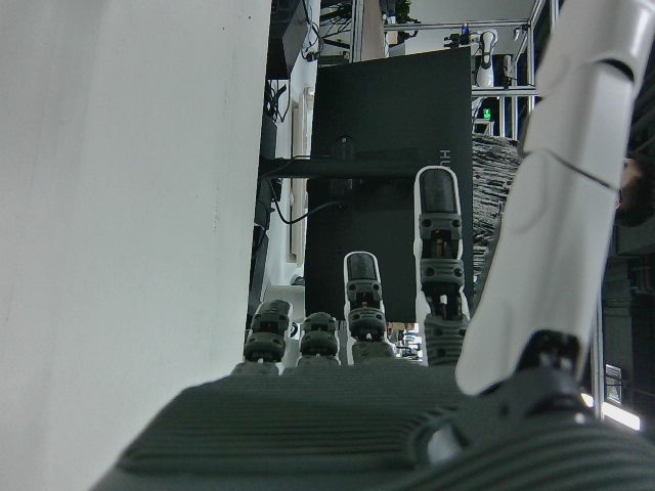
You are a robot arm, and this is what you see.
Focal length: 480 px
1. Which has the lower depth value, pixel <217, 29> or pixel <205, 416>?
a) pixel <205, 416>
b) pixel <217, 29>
a) pixel <205, 416>
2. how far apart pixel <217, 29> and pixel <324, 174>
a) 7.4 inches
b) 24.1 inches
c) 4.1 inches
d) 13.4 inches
d) 13.4 inches
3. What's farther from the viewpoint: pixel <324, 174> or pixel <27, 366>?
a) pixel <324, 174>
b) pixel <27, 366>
a) pixel <324, 174>
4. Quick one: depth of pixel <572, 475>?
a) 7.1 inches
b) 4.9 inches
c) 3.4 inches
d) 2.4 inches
d) 2.4 inches
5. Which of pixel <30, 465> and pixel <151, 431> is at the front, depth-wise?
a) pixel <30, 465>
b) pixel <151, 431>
b) pixel <151, 431>
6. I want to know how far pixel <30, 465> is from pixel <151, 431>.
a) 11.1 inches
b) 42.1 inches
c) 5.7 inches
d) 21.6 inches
a) 11.1 inches
